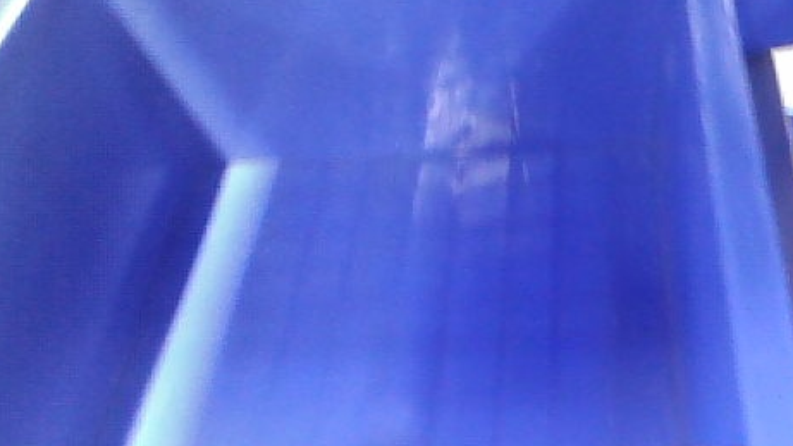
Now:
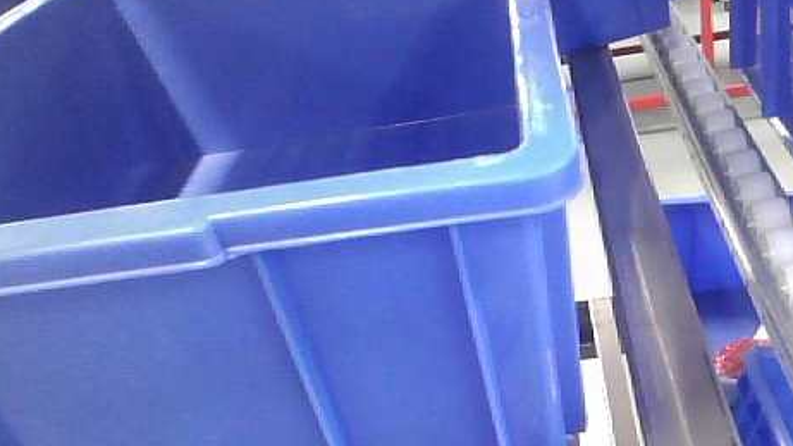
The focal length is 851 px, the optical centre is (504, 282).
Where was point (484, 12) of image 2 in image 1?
[615, 37]
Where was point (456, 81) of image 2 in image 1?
[563, 113]
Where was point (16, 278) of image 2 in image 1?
out of view
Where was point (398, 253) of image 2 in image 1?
out of view
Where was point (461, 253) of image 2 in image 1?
out of view
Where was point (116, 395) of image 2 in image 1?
out of view
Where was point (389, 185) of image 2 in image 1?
out of view
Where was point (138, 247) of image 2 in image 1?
out of view
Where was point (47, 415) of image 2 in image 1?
out of view
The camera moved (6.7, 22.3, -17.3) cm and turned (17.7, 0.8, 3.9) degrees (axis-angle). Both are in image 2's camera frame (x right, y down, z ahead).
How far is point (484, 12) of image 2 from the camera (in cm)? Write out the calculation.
Same point in image 1: (615, 37)
Lens distortion: small
With the camera's turn undone = (615, 37) rotated by (-17.7, -0.8, -3.9) degrees = (591, 300)
Disparity in y = 300 − 12 = 288 px
Pixels from centre = 300 − 282 = 18 px
Depth = (focal length × move down − pixels from centre × move ahead) ÷ disparity = (851 × 22.3 − 18 × (-17.3)) ÷ 288 = (18977.3 − (-311.4)) ÷ 288 = 19288.7 ÷ 288 = 67.0 cm
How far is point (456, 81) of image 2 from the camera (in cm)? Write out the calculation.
Same point in image 1: (563, 113)
Lens distortion: small
With the camera's turn undone = (563, 113) rotated by (-17.7, -0.8, -3.9) degrees = (548, 375)
Disparity in y = 375 − 81 = 294 px
Pixels from centre = 375 − 282 = 93 px
Depth = (focal length × move down − pixels from centre × move ahead) ÷ disparity = (851 × 22.3 − 93 × (-17.3)) ÷ 294 = (18977.3 − (-1608.9)) ÷ 294 = 20586.2 ÷ 294 = 70.0 cm
